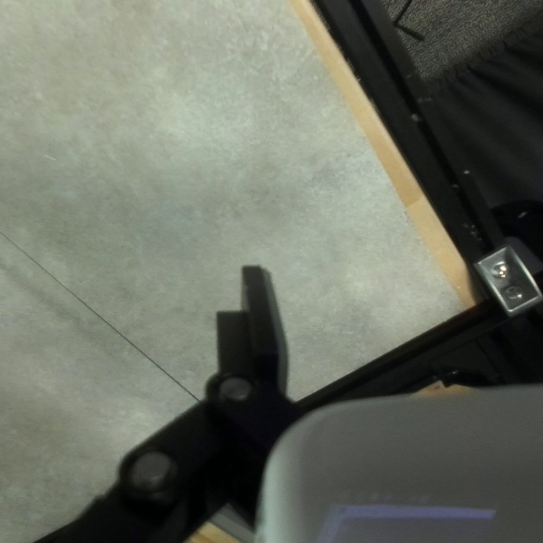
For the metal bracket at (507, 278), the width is 20 mm.
